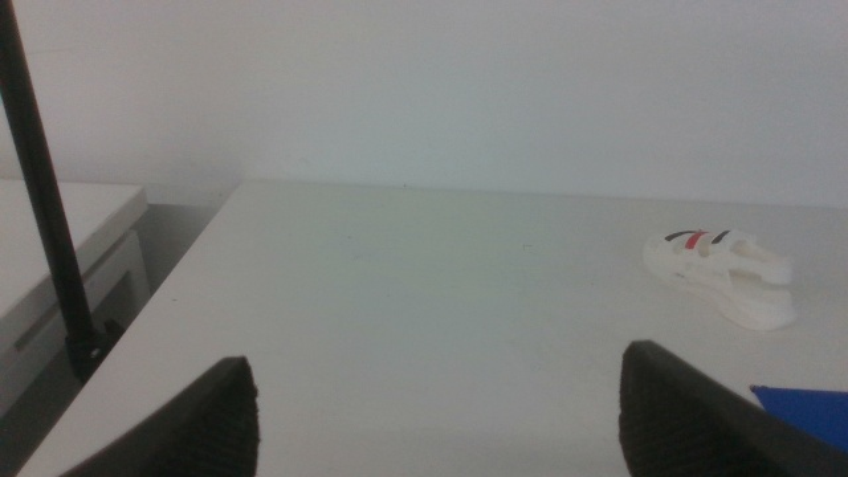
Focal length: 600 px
The black pole — how far ahead of the fingertips along the approach axis, in inches? Number only.
=> 12.2
How far is the shoe laterally from where the fingertips are, in inches? Number only. Use signs: + is right.
=> +8.9
Tell me whether the black pole sits left of the fingers. True or false?
=> true
How far forward must the end effector still travel before its fingertips draw even with the shoe, in inches? Number only.
=> 12.7
